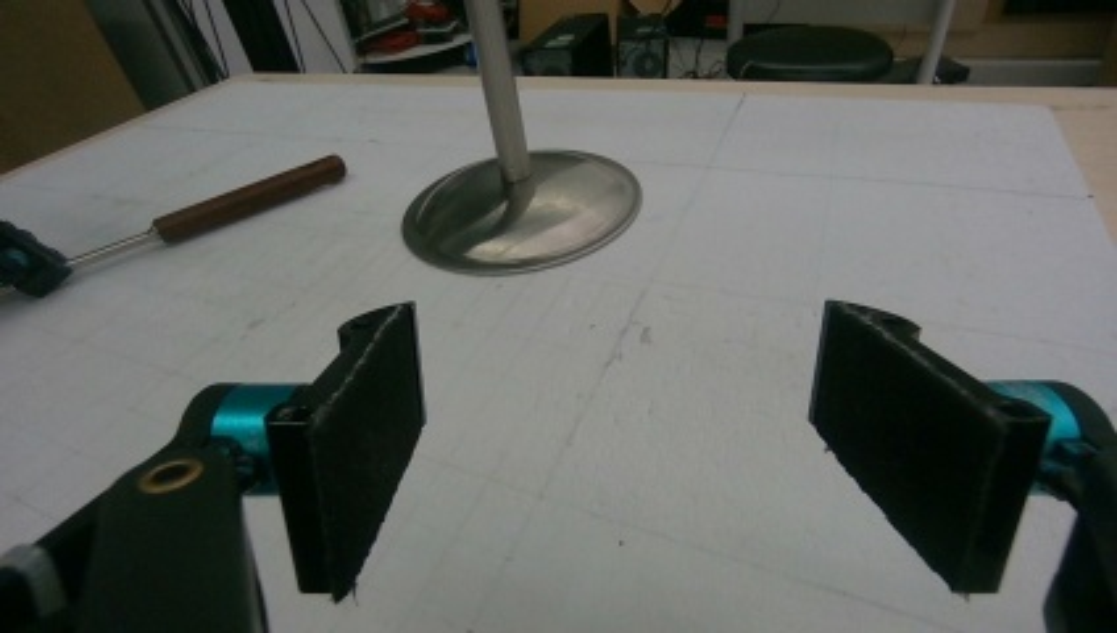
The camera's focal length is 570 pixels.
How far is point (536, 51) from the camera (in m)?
1.723
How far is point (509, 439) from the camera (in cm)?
21.7
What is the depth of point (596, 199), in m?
0.336
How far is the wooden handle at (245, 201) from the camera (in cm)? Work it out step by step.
Physical size ~ 12.5 cm
Edge pixels: (159, 233), (344, 165)
Apparent size = sqrt((344 - 159)**2 + (233 - 165)**2) = 197 px
Depth = focal length * physical size / apparent size = 570 * 12.5 / 197 = 36.2 cm
